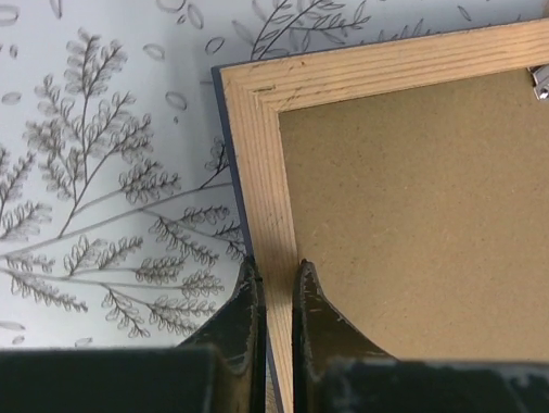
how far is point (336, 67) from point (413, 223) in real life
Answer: 0.071 m
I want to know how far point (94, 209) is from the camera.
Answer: 0.139 m
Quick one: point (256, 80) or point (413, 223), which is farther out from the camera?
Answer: Point (413, 223)
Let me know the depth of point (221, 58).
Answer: 0.135 m
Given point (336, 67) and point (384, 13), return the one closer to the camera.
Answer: Point (336, 67)
